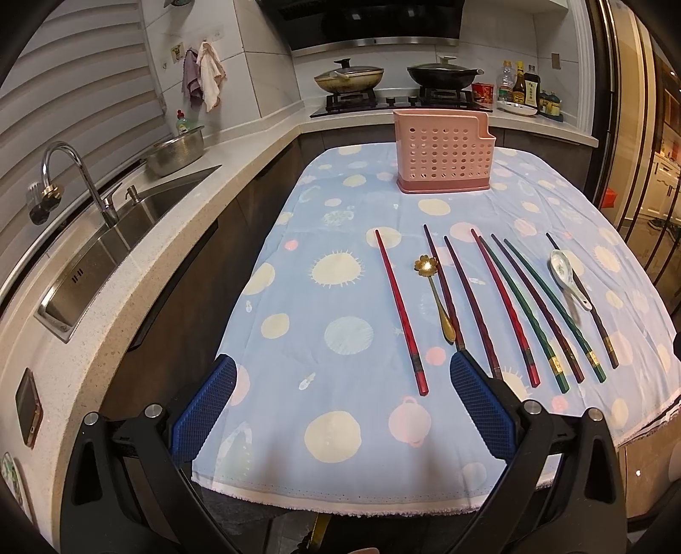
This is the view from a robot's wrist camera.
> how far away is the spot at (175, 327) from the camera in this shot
36.7 cm.
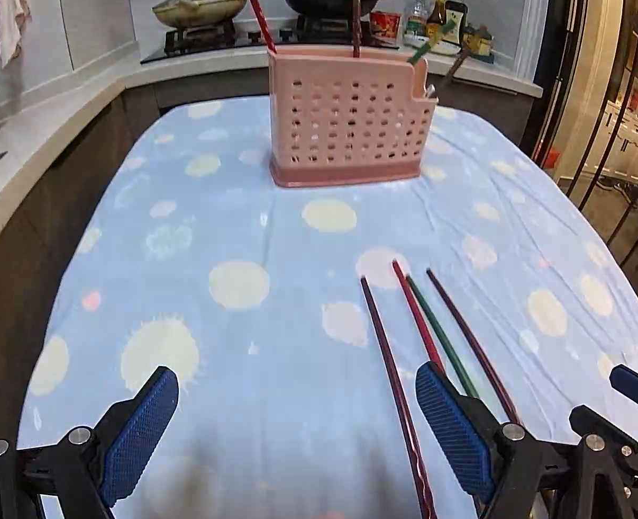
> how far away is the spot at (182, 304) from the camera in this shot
23.2 cm.
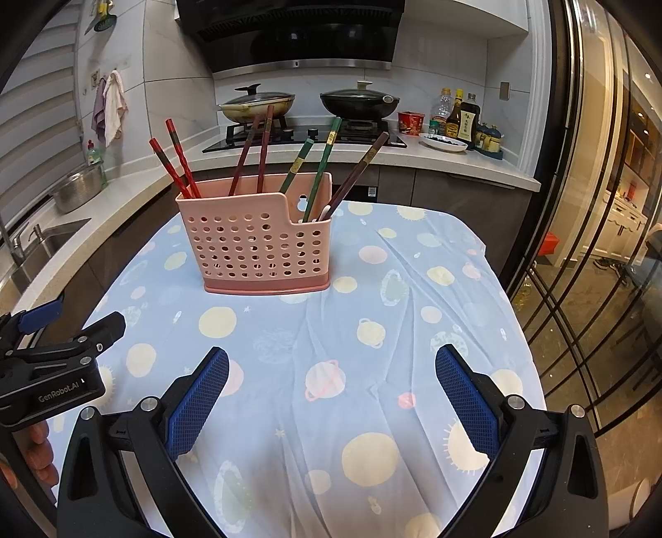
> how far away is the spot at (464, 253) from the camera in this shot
42.7 cm.
